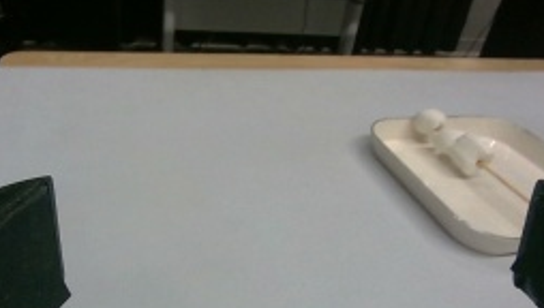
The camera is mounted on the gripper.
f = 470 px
Query: In this picture, how far from the camera is point <461, 155> (cm)? Roughly is fine.
Result: 36 cm
Query: How far does point <285, 28> lie from the point of view of this shot (cm)? Roughly is fine.
Result: 194 cm
Query: Looking at this photo, what's the depth of point <86, 80> (cm)? Roughly is fine.
Result: 42 cm
Query: What distance is point <63, 24> from the camera at (cm)? Roughly is fine.
Result: 170 cm
